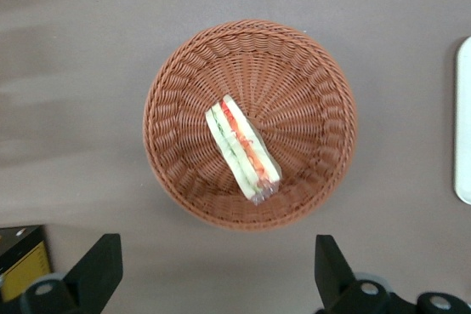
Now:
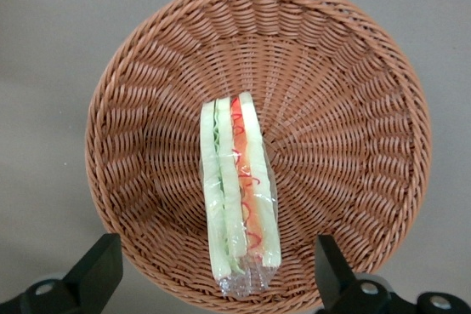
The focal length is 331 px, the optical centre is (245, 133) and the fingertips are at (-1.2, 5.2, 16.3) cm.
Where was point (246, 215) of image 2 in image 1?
[252, 161]
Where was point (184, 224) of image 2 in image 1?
[226, 189]
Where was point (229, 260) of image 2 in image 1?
[252, 187]
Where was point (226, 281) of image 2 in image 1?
[255, 197]
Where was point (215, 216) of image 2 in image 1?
[236, 168]
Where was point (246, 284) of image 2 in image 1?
[265, 194]
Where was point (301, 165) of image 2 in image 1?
[280, 133]
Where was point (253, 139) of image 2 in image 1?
[240, 120]
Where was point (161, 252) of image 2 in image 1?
[220, 209]
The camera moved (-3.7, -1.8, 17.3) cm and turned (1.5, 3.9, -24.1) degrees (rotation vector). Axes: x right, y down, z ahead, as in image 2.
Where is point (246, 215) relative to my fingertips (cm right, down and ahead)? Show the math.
In image 1: (252, 161)
Lens distortion: small
Corrected for the turn = (252, 161) rotated by (-1.5, -3.9, 24.1) degrees = (216, 165)
Shift in y = 165 - 215 = -50 px
Pixels from centre = 165 - 133 = 32 px
Depth = (focal length * move down - pixels from centre * move ahead) / shift = (331 * (-1.8) - 32 * 17.3) / (-50) = (-595.8 - 553.6) / (-50) = -1149.4 / (-50) = 23.0 cm
Right of the camera = (x - centre x) * depth / focal length = (246 - 245) * 23.0 / 331 = 0.1 cm
Down from the camera = (y - centre y) * depth / focal length = (215 - 133) * 23.0 / 331 = 5.7 cm
From the fingertips = (right, down, depth) - fingertips = (0.1, 5.7, 23.0) - (-1.2, 5.2, 16.3) = (1.3, 0.5, 6.7) cm
Between the fingers? no
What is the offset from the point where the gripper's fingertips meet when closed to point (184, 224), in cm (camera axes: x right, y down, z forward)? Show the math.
In image 1: (226, 189)
Lens distortion: small
Corrected for the turn = (226, 189) rotated by (-1.5, -3.9, 24.1) degrees = (180, 181)
Shift in y = 181 - 224 = -43 px
Pixels from centre = 181 - 133 = 48 px
Depth = (focal length * move down - pixels from centre * move ahead) / shift = (331 * (-1.8) - 48 * 17.3) / (-43) = (-595.8 - 830.4) / (-43) = -1426.2 / (-43) = 33.2 cm
Right of the camera = (x - centre x) * depth / focal length = (184 - 245) * 33.2 / 331 = -6.1 cm
Down from the camera = (y - centre y) * depth / focal length = (224 - 133) * 33.2 / 331 = 9.1 cm
From the fingertips = (right, down, depth) - fingertips = (-6.1, 9.1, 33.2) - (-1.2, 5.2, 16.3) = (-4.9, 3.9, 16.9) cm
Between the fingers? no
